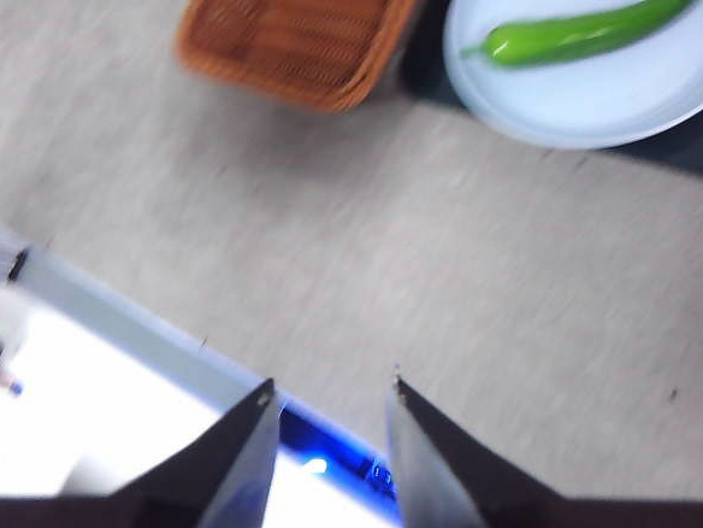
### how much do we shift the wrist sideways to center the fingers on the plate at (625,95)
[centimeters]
Lining my fingers up with the plate at (625,95) takes a sideways move of 19.8cm right.

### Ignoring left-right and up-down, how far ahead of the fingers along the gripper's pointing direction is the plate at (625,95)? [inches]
The gripper's remaining advance to be level with the plate at (625,95) is 11.4in.

